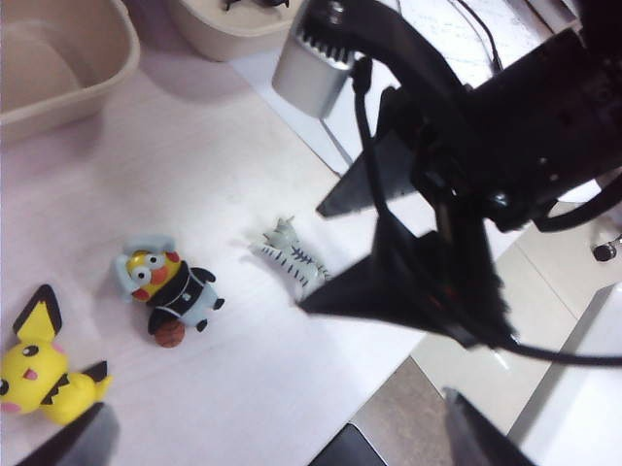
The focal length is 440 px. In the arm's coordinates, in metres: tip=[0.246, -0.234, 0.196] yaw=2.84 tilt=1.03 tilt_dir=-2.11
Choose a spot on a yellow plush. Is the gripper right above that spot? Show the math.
Yellow plush: pixel (39, 364)
Where the gripper would land: (183, 440)
Gap right in the picture: about -0.070 m
Gap up in the picture: about 0.027 m
Picture right, in the arm's axes = (cos(yaw), sin(yaw)) = (cos(2.84), sin(2.84)) = (-0.955, 0.297)
Picture up, in the arm's axes = (-sin(yaw), cos(yaw)) = (-0.297, -0.955)
Move = gap right * picture right + gap up * picture up = -0.070 * (-0.955, 0.297) + 0.027 * (-0.297, -0.955) = (0.059, -0.047) m
Goal = tip + move = (0.246, -0.234) + (0.059, -0.047) = (0.305, -0.281) m
Distance to move = sqrt(0.059^2 + (-0.047)^2) = 0.075 m
Lined up (within 0.02 m)? 0.075 >= 0.02, so no
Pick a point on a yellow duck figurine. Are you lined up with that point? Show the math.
Yellow duck figurine: pixel (170, 292)
Where the gripper would land: (183, 440)
Gap right in the picture: about -0.021 m
Gap up in the picture: about 0.070 m
Picture right, in the arm's axes = (cos(yaw), sin(yaw)) = (cos(2.84), sin(2.84)) = (-0.955, 0.297)
Picture up, in the arm's axes = (-sin(yaw), cos(yaw)) = (-0.297, -0.955)
Move = gap right * picture right + gap up * picture up = -0.021 * (-0.955, 0.297) + 0.070 * (-0.297, -0.955) = (-0.001, -0.073) m
Goal = tip + move = (0.246, -0.234) + (-0.001, -0.073) = (0.245, -0.307) m
Distance to move = sqrt((-0.001)^2 + (-0.073)^2) = 0.073 m
Lined up (within 0.02 m)? 0.073 >= 0.02, so no
